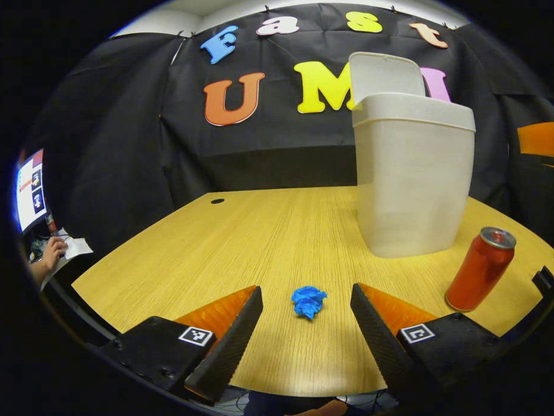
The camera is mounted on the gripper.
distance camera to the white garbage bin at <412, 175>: 20.6 cm
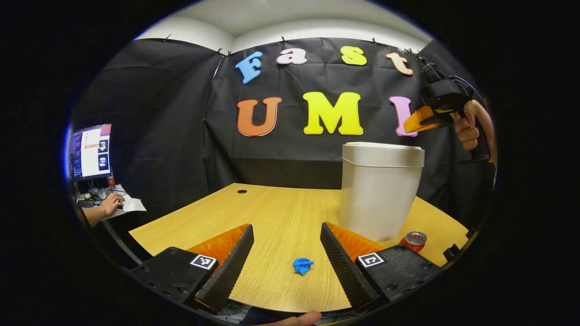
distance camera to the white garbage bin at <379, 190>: 26.0 cm
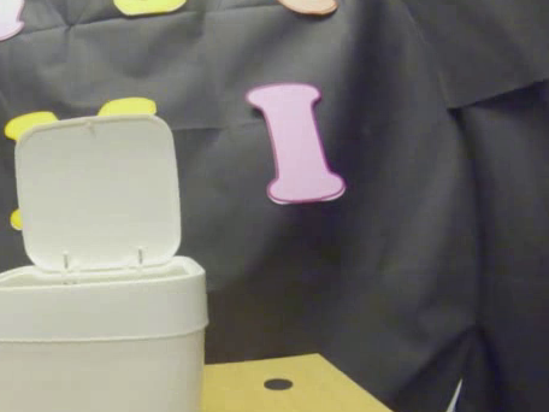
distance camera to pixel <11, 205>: 69.7 cm
